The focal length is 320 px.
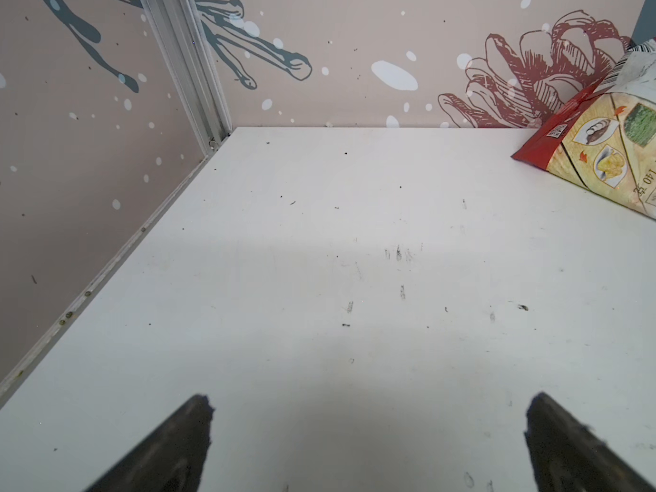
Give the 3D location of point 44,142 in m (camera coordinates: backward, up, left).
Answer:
(-0.309, 0.086, 0.245)

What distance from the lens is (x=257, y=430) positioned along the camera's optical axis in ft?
0.624

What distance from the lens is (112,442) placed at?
0.200 meters

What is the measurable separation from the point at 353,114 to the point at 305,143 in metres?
0.100

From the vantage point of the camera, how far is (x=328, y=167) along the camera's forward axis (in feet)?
1.195

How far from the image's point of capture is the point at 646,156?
0.806ft

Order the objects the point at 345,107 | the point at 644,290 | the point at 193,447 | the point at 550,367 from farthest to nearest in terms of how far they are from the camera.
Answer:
the point at 345,107 > the point at 644,290 > the point at 550,367 > the point at 193,447

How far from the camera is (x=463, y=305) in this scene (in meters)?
0.221

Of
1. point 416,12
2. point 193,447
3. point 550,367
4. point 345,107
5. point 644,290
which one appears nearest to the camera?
point 193,447

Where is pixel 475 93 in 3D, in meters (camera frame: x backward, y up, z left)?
(-0.400, 0.193, -0.200)

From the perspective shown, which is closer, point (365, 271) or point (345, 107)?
point (365, 271)

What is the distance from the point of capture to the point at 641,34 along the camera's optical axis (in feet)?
1.048

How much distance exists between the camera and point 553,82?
0.370m

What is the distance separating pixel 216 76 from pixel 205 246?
0.926 feet

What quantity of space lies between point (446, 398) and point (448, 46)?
0.380m

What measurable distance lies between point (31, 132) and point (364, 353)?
327 mm

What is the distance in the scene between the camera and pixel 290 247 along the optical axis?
11.25 inches

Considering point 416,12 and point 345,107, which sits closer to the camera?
point 416,12

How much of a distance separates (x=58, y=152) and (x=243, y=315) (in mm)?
237

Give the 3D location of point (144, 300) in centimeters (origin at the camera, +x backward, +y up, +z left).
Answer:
(-26.8, -3.8, 13.8)

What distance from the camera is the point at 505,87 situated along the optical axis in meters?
0.388

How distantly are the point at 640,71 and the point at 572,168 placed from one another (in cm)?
9.8

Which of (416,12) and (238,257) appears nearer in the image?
(238,257)
